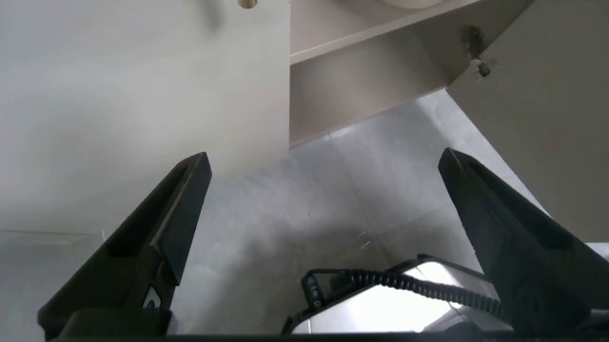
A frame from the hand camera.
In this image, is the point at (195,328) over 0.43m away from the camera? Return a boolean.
True
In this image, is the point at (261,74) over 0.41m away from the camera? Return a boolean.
False
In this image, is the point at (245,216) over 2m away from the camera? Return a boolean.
False
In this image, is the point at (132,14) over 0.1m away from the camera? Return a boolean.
True
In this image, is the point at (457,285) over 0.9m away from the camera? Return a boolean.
False
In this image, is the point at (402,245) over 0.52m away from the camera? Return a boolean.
True
